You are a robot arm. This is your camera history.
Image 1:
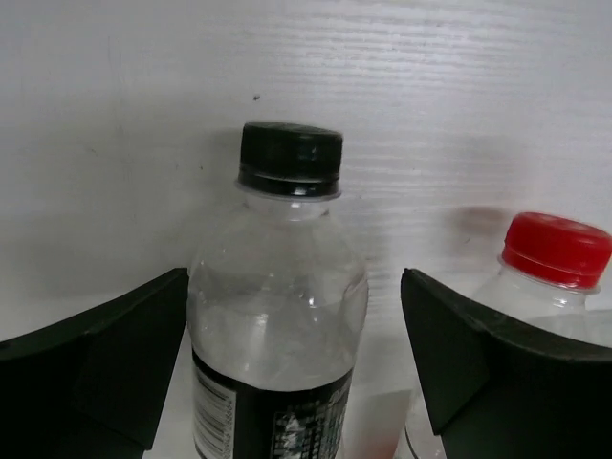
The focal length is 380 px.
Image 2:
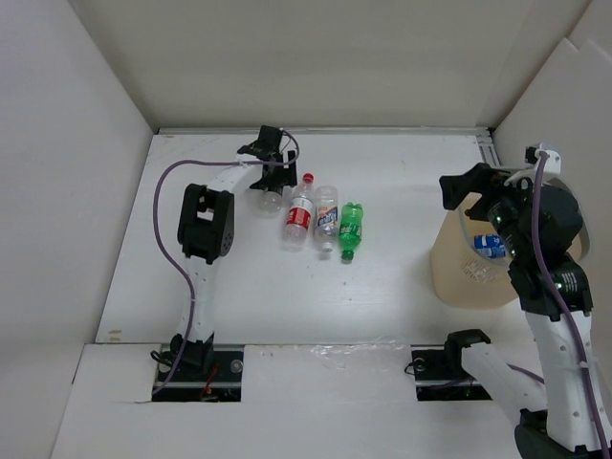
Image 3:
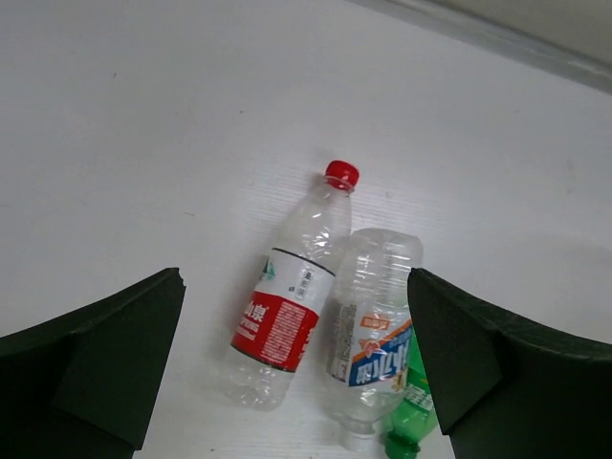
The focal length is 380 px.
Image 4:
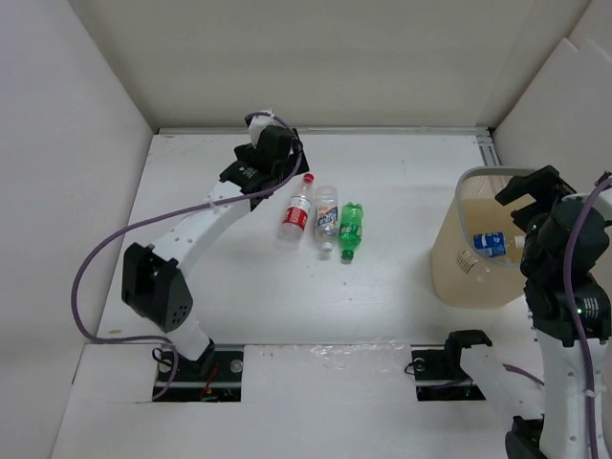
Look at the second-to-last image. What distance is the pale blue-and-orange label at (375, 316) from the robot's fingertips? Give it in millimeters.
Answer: Distance is 190 mm.
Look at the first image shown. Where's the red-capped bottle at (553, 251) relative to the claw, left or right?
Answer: Right, judging by the image.
